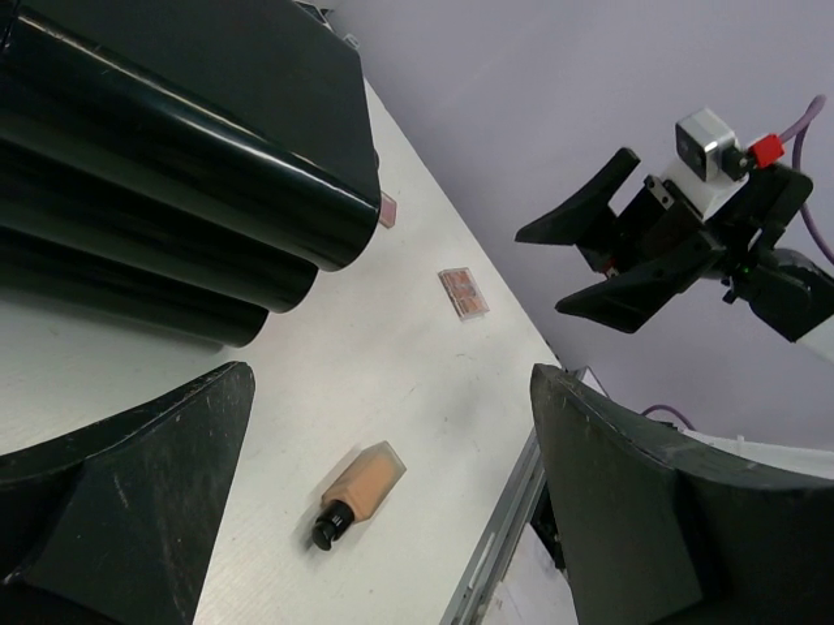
Query: Can you tell whether the beige foundation bottle at column 366, row 482 is broader than 75 millimeters? Write 1 for yes and 0 for no.
Result: 0
Query: What's the depth of the beige foundation bottle at column 366, row 482 in this frame, in mm? No need to be exact.
Result: 398 millimeters.
